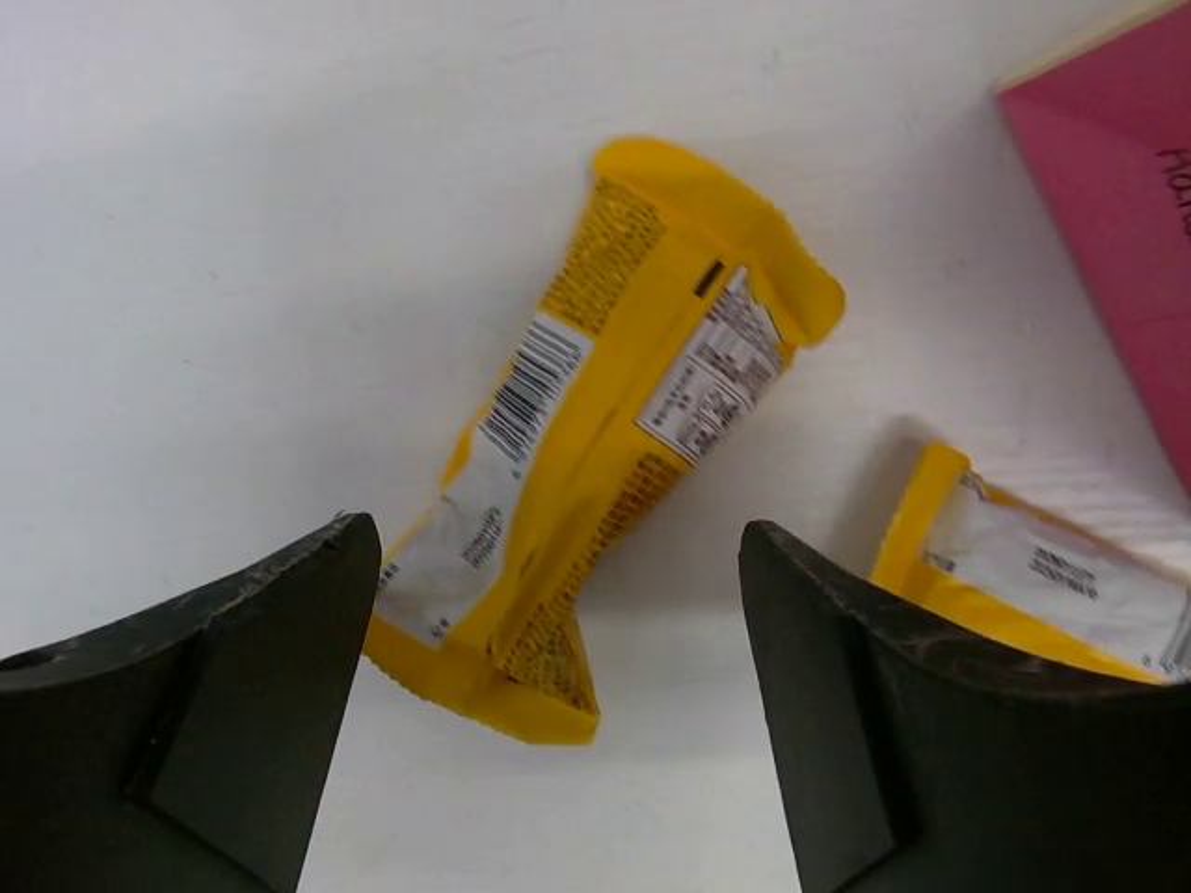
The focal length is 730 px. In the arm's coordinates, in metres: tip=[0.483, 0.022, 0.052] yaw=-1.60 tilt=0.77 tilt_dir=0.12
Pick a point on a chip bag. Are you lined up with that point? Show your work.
Chip bag: at (683, 302)
Spot straight below the gripper: (559, 530)
Gap right in the image ≈ 0.026 m
Gap up in the image ≈ 0.047 m
Image right, in the arm's axes = (cos(yaw), sin(yaw)) = (cos(-1.60), sin(-1.60)) = (-0.029, -1.000)
Image up, in the arm's axes = (-sin(yaw), cos(yaw)) = (1.000, -0.029)
Move = gap right × image right + gap up × image up = 0.026 × (-0.029, -1.000) + 0.047 × (1.000, -0.029) = (0.046, -0.027) m
New position = tip + move = (0.483, 0.022) + (0.046, -0.027) = (0.529, -0.005) m
Distance to move = √(0.046² + (-0.027)²) = 0.053 m
Lined up (within 0.02 m)? 0.053 ≥ 0.02, so no
